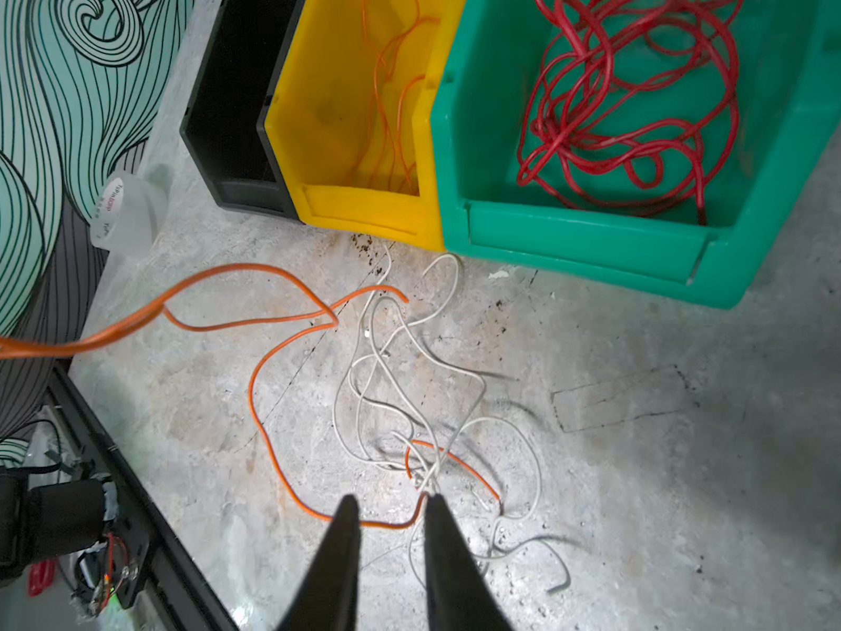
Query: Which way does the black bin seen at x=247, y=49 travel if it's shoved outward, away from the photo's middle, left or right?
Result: left
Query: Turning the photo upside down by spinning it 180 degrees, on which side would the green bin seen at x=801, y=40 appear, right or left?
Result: left
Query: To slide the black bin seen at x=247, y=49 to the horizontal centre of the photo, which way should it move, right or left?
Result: right
